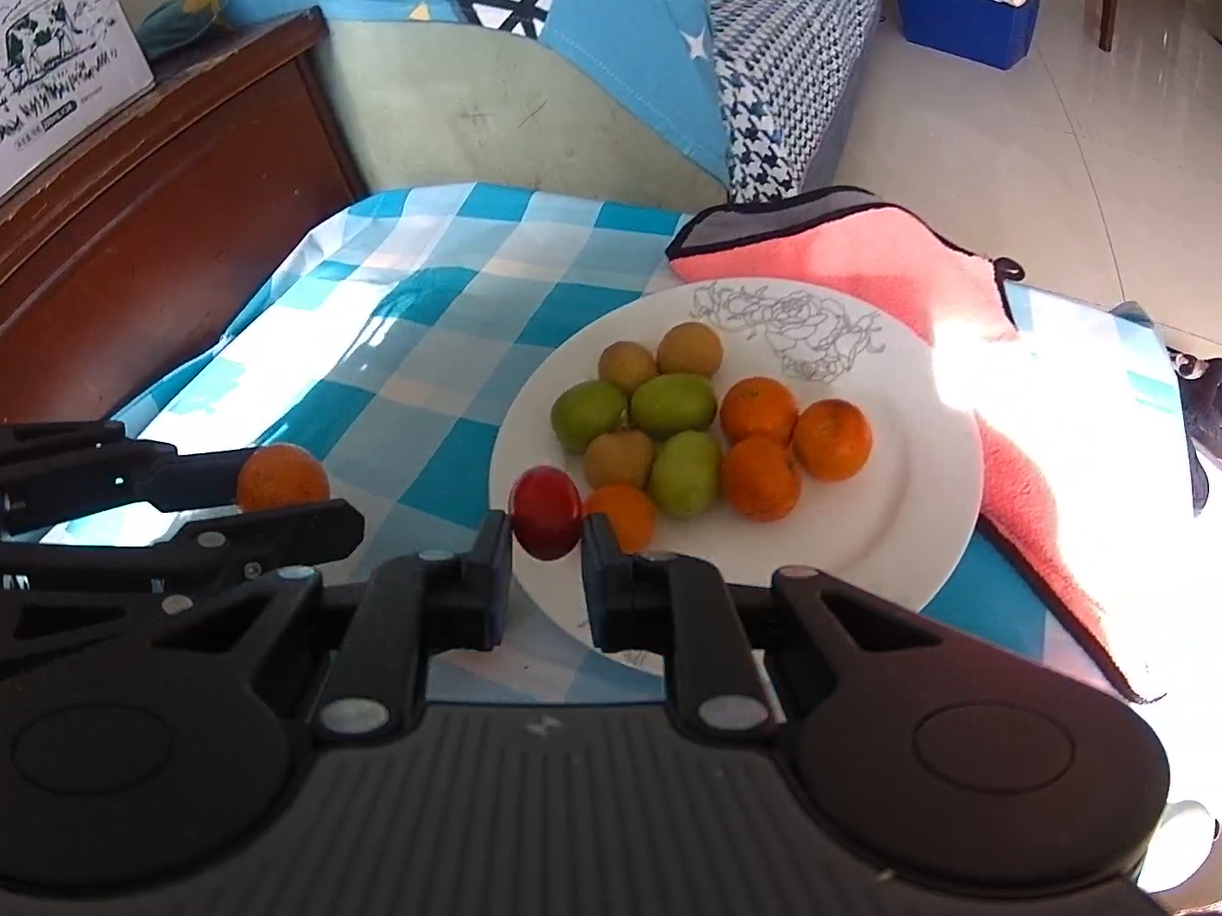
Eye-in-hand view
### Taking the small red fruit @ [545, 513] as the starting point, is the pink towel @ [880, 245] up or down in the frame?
up

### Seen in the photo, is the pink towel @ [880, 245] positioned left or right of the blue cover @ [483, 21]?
right

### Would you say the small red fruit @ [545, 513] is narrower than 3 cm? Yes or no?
yes

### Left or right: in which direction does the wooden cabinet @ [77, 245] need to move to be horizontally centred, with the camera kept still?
right

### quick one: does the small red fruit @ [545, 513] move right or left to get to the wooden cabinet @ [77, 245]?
left

